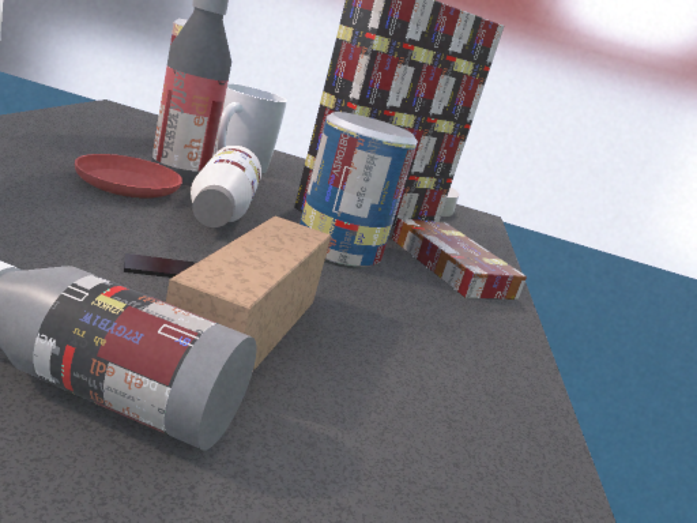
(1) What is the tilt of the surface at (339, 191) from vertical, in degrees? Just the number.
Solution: 0
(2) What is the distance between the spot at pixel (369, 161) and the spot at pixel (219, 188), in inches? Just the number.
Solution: 4.5
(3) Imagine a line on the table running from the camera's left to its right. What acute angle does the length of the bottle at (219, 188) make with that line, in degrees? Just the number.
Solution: 88
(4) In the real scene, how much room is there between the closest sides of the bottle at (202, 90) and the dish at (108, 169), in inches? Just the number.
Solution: 0.2
